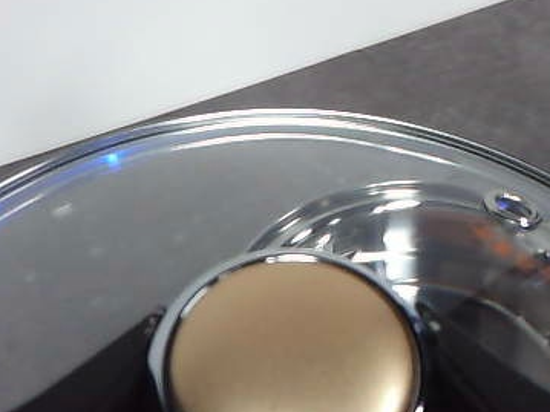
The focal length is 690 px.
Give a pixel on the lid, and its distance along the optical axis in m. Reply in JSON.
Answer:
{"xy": [296, 379], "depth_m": 0.096}

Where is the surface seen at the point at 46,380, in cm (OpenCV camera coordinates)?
(-5.1, 3.9, 16.0)

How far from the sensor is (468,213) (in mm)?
189

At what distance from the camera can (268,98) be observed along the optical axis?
878 mm

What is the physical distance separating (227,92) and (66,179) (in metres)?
0.717

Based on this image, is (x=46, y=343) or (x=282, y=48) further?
(x=282, y=48)

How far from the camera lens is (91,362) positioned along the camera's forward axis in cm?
10.7

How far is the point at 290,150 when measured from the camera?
0.693 feet

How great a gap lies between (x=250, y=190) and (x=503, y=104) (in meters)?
0.658

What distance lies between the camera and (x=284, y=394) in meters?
0.095

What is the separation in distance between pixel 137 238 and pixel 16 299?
33 millimetres

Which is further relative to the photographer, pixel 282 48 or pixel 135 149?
pixel 282 48

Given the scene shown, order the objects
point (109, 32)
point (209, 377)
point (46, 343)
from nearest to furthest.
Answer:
point (209, 377), point (46, 343), point (109, 32)

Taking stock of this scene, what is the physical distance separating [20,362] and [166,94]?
2.428 ft

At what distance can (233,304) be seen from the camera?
0.349 feet

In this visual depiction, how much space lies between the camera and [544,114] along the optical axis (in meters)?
0.767

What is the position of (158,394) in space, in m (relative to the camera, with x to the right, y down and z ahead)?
(-0.016, 0.026, 0.097)

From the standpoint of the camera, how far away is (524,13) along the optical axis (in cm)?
95.7
